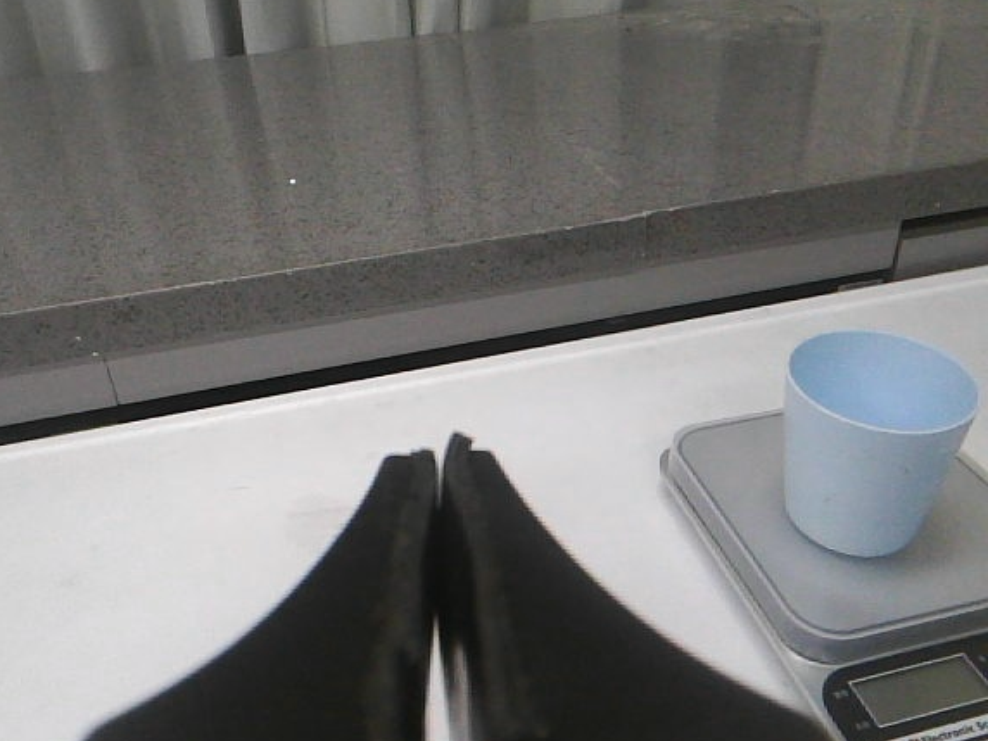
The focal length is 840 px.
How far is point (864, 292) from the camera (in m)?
0.658
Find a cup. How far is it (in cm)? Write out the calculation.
Pixel: (878, 403)
Edge pixels: (812, 539), (904, 338)
Size in pixels = √((904 - 812)² + (539 - 338)²) = 221 px
Physical size ≈ 10.0 cm
Distance = focal length · physical size / size in pixels = 840 · 10.0 / 221 = 38.0 cm
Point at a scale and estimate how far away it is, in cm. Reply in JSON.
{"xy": [878, 636], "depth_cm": 35.6}
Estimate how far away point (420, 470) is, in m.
0.116
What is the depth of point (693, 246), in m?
0.600
